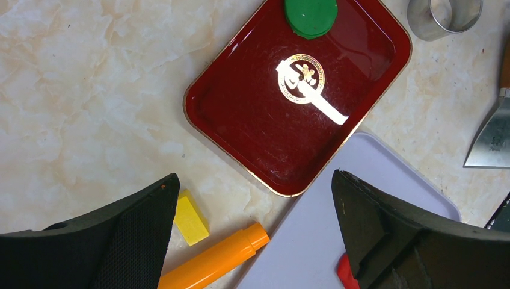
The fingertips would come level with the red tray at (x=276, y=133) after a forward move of 5 inches.
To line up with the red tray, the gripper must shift right.
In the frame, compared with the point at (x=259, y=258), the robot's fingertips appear higher.
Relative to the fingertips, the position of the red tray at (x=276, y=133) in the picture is higher.
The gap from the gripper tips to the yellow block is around 6 inches.
